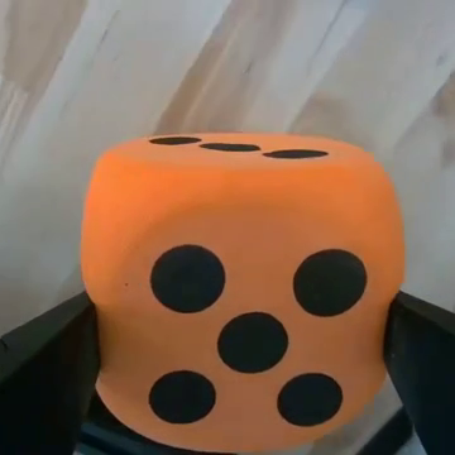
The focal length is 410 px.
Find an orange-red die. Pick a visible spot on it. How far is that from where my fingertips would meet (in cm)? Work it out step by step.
Where the fingertips would meet: at (243, 302), depth ≈ 11.0 cm
Orange-red die: at (243, 244), depth ≈ 8.8 cm
Forward = object depth - fingertip depth = 8.8 - 11.0 = -2.2 cm
Right of the fingertips ≈ -0.2 cm
Down from the fingertips ≈ -1.6 cm
Distance = √(forward² + right² + down²) = √((-2.2)² + (-0.2)² + (-1.6)²) = 2.7 cm
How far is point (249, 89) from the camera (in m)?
0.163
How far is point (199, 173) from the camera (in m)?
0.086
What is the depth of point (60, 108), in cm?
16.1
